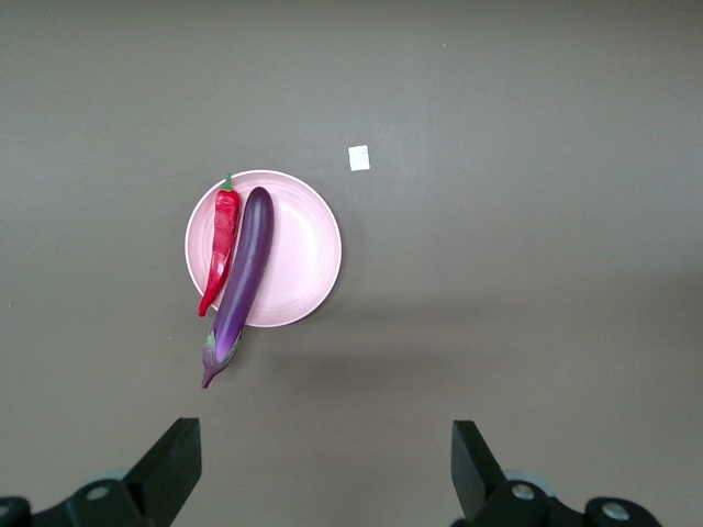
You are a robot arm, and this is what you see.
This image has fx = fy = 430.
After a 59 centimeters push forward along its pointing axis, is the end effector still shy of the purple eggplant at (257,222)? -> no
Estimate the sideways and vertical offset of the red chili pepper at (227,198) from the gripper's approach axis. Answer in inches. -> left 5.7 inches, then up 4.6 inches
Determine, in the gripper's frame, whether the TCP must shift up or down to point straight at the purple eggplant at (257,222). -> up
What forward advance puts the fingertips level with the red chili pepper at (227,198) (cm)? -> 36.2 centimeters
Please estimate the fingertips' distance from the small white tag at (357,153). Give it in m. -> 0.430 meters
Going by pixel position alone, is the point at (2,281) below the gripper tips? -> no
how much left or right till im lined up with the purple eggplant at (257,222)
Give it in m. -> left 0.105 meters
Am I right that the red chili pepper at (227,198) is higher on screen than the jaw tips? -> yes
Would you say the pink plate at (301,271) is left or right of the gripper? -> left
